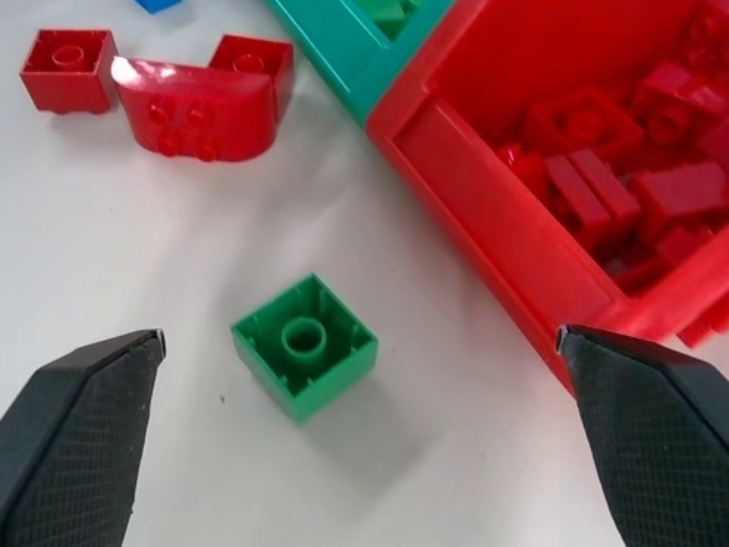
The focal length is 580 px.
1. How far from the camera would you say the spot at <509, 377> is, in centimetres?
19 centimetres, roughly.
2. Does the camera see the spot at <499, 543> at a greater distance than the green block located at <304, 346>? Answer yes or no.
No.
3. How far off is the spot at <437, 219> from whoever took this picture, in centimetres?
It's 21 centimetres away.
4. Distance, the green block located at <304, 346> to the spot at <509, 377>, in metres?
Around 0.07 metres, point to point.
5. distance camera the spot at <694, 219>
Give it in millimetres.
That's 210 millimetres.
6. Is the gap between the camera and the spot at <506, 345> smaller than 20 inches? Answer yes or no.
Yes.
